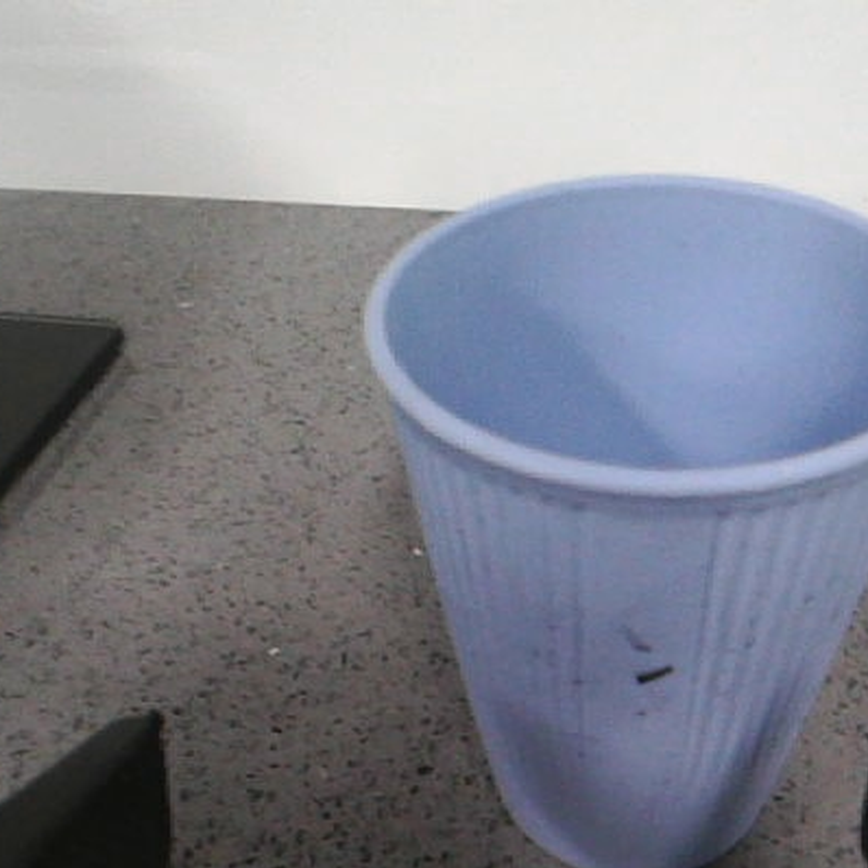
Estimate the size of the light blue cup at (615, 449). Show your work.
True size ≈ 10.4 cm
Edge pixels: (482, 735), (739, 183)
Size in pixels = √((739 - 482)² + (735 - 183)²) = 609 px
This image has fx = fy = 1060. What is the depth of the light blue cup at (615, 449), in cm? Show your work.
Distance from the camera = focal length × true size / size in pixels = 1060 × 10.4 / 609 = 18.1 cm
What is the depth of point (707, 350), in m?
0.183
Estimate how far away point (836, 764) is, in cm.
21.9
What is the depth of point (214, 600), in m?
0.260
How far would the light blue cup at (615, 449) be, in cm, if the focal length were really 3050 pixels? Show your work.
Distance from the camera = focal length × true size / size in pixels = 3050 × 10.4 / 609 = 52.1 cm
